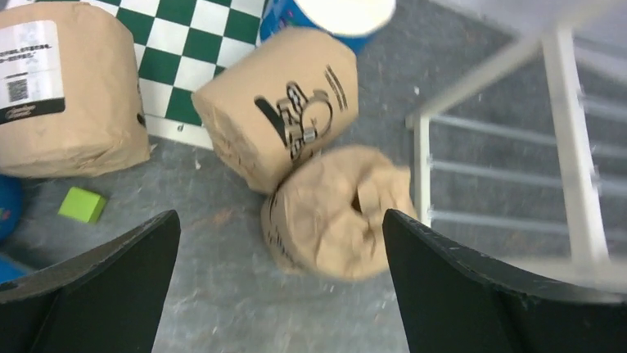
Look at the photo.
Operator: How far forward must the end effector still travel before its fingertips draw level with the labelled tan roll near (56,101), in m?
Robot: 0.114 m along the approach axis.
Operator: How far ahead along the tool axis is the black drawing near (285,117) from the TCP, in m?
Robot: About 0.130 m along the axis.
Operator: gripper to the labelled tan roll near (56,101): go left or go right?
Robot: Pretty sure it's left.
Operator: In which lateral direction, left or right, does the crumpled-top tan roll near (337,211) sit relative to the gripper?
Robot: For the crumpled-top tan roll near (337,211), it's right.
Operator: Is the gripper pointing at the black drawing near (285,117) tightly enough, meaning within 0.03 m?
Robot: No.
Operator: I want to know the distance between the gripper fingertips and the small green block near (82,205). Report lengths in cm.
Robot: Estimated at 22.7 cm.
